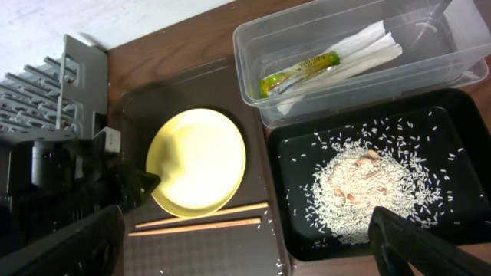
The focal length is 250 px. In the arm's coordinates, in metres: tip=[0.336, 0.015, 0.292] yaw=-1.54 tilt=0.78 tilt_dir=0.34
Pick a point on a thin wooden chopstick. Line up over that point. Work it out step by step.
Thin wooden chopstick: pixel (261, 205)
Spot straight below the gripper: (302, 218)
Offset right in the picture ≈ -0.060 m
Offset up in the picture ≈ 0.018 m
Picture right, in the arm's axes = (cos(yaw), sin(yaw)) = (cos(-1.54), sin(-1.54)) = (0.031, -1.000)
Picture up, in the arm's axes = (-sin(yaw), cos(yaw)) = (1.000, 0.031)
Move = offset right * picture right + offset up * picture up = -0.060 * (0.031, -1.000) + 0.018 * (1.000, 0.031) = (0.016, 0.061) m
New position = tip + move = (0.336, 0.015) + (0.016, 0.061) = (0.352, 0.076) m
Distance to move = sqrt(0.016^2 + 0.061^2) = 0.063 m
Lined up to begin with (within 0.02 m)? 0.063 >= 0.02, so no
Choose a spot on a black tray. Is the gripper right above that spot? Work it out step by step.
Black tray: pixel (461, 133)
Spot straight below the gripper: (302, 218)
Offset right in the picture ≈ 0.219 m
Offset up in the picture ≈ 0.111 m
Picture right, in the arm's axes = (cos(yaw), sin(yaw)) = (cos(-1.54), sin(-1.54)) = (0.031, -1.000)
Picture up, in the arm's axes = (-sin(yaw), cos(yaw)) = (1.000, 0.031)
Move = offset right * picture right + offset up * picture up = 0.219 * (0.031, -1.000) + 0.111 * (1.000, 0.031) = (0.118, -0.216) m
New position = tip + move = (0.336, 0.015) + (0.118, -0.216) = (0.454, -0.201) m
Distance to move = sqrt(0.118^2 + (-0.216)^2) = 0.246 m
Lined up (within 0.02 m)? 0.246 >= 0.02, so no
